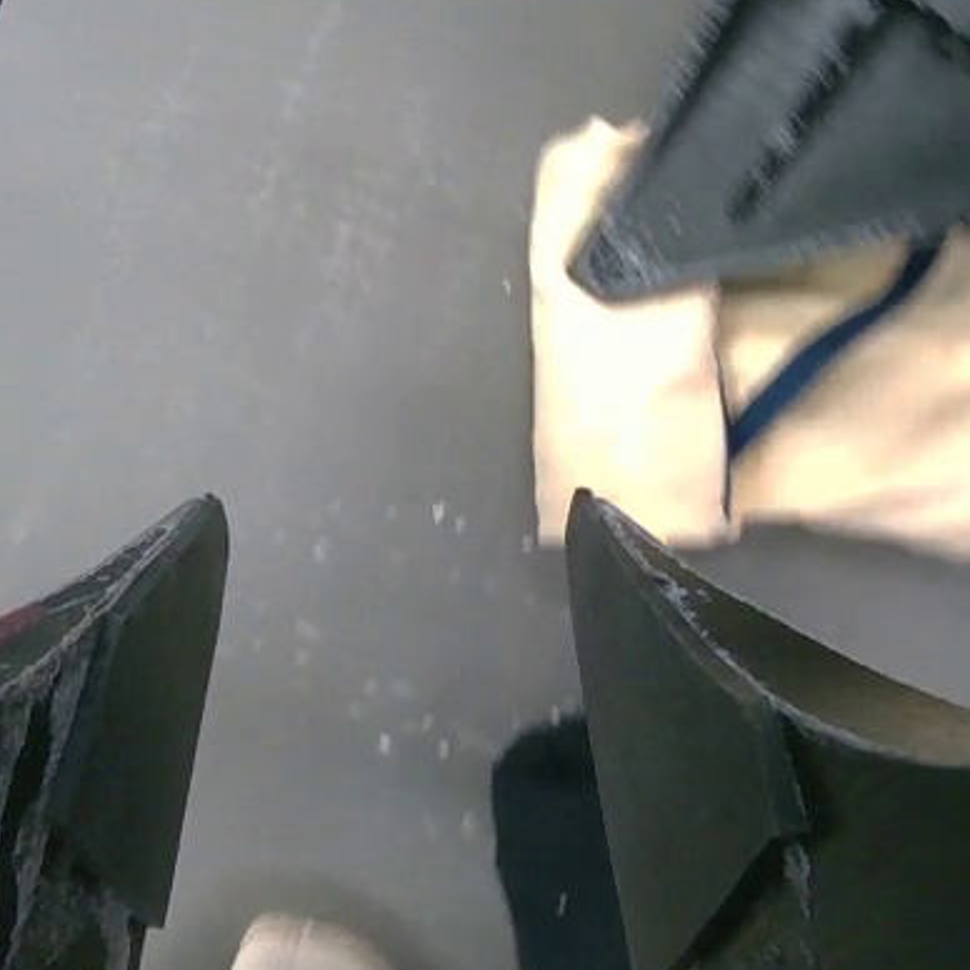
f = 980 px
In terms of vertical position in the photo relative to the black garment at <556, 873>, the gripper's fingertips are further up.
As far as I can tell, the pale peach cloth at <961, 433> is 21.1 cm from the camera.
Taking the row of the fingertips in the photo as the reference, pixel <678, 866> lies below it.
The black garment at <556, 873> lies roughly 10.5 cm from the fingertips.
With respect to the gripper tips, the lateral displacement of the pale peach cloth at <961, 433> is 12.1 cm right.
